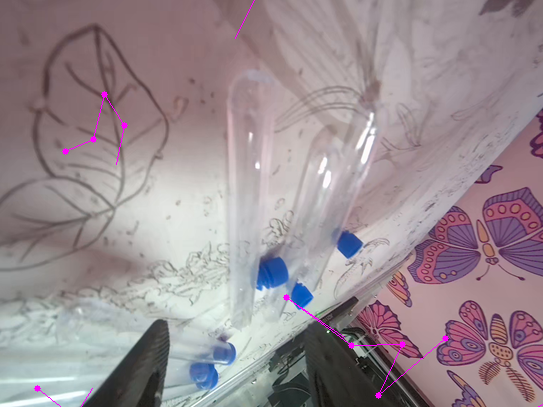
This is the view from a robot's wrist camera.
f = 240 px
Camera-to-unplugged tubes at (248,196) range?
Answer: Roughly 10.1 centimetres.
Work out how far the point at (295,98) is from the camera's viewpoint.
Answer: Roughly 8.4 centimetres.
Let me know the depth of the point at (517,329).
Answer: Roughly 50.3 centimetres.
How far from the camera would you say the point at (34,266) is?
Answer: Roughly 6.0 centimetres.
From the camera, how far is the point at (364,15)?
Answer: Roughly 8.1 centimetres.
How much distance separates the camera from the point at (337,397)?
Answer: Roughly 8.4 centimetres.
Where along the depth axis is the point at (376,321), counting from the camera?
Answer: Roughly 72.9 centimetres.
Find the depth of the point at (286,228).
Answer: Roughly 13.9 centimetres.
